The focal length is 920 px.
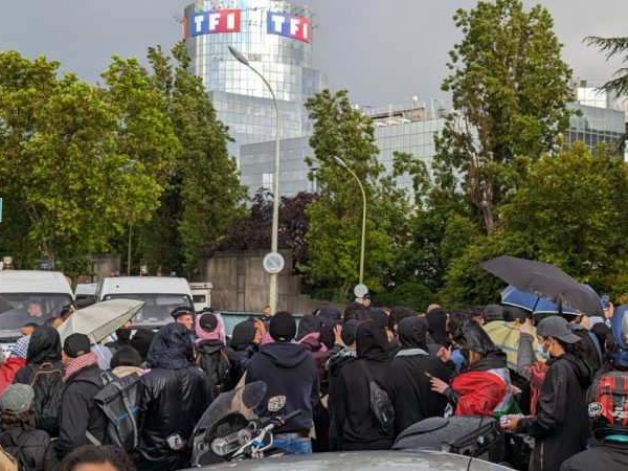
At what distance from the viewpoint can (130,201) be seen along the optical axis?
3857 cm

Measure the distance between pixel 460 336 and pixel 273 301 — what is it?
23157 mm

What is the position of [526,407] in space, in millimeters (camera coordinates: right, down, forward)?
(1834, 1483, 7850)

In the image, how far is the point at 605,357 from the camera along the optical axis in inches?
330

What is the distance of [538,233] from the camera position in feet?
105

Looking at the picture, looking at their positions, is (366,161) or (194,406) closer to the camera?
(194,406)

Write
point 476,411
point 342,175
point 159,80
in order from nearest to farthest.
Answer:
point 476,411 < point 342,175 < point 159,80

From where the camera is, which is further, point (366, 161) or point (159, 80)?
point (159, 80)

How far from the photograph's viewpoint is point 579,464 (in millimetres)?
4196

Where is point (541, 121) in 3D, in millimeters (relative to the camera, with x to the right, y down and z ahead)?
(9190, -4584, 36795)

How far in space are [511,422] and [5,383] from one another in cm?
401

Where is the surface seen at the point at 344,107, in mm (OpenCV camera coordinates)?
(1536, -6371, 45450)

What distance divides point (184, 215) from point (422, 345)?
4754 cm

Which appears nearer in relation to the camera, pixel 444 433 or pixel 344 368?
pixel 444 433

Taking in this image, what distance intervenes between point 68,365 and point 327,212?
3832 cm

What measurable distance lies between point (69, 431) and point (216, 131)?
47462 mm

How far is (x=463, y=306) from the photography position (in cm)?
3547

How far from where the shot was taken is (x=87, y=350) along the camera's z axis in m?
7.03

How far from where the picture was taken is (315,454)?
387 centimetres

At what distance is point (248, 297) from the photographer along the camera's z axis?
50721 millimetres

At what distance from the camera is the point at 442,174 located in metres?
39.5

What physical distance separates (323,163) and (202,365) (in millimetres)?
37182

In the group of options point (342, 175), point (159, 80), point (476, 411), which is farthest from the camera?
point (159, 80)
